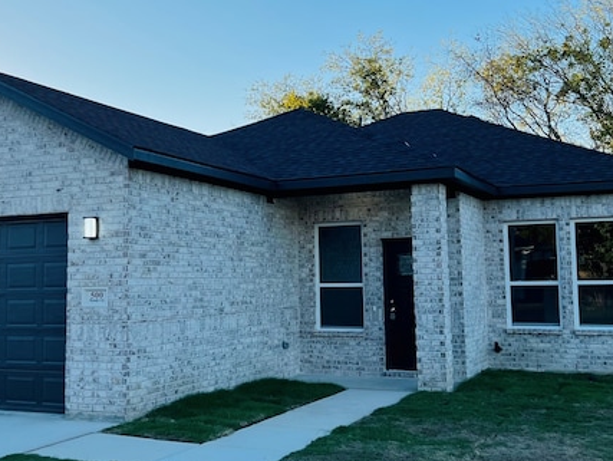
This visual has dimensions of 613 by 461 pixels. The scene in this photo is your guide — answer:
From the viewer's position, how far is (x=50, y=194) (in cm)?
845

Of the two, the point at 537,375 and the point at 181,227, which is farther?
the point at 537,375

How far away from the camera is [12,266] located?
8875 mm

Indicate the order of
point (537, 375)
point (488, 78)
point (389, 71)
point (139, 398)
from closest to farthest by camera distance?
point (139, 398) < point (537, 375) < point (488, 78) < point (389, 71)

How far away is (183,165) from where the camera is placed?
28.6ft

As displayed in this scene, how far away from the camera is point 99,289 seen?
8043 mm

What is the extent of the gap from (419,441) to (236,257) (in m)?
4.29

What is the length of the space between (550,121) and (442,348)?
1910 centimetres

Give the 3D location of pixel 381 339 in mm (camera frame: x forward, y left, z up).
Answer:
(11492, -1196, -1753)

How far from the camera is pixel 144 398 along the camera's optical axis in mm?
8168

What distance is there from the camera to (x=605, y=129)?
24.2 m

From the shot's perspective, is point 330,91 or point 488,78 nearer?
point 488,78

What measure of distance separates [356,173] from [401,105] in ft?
82.5

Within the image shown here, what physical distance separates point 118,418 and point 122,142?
3092 millimetres

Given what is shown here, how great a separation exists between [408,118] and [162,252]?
878 cm

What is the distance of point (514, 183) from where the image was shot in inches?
463

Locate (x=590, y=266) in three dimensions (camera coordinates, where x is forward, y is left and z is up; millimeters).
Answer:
(11739, -4611, -576)

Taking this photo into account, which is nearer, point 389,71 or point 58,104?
point 58,104

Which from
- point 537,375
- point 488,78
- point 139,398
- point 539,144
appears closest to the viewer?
point 139,398

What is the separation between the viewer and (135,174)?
8174 mm

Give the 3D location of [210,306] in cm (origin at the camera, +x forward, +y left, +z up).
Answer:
(957, 131, -103)

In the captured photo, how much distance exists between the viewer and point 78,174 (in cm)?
832

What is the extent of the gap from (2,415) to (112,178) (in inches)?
126
